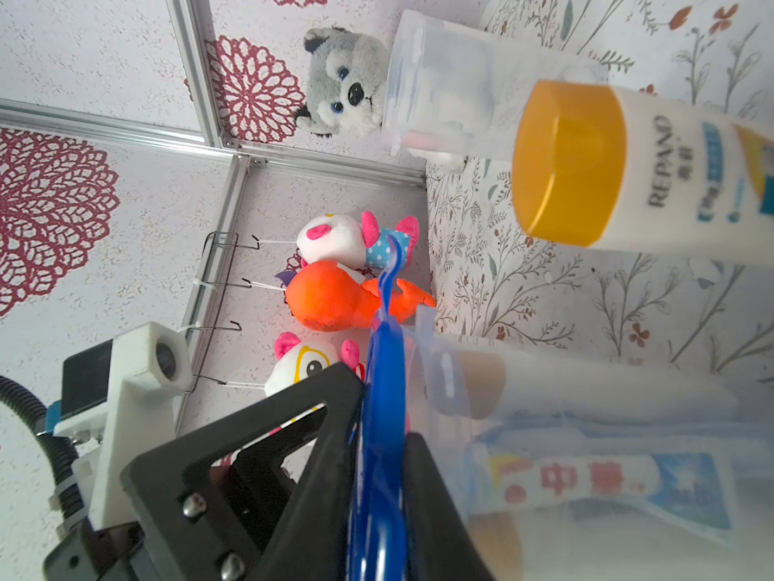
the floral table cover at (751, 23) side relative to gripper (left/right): Right.
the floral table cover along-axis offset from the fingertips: 122 millimetres.
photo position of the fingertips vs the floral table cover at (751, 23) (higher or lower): Lower.
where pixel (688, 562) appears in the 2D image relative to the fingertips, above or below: Below.
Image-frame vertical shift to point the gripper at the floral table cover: Up.
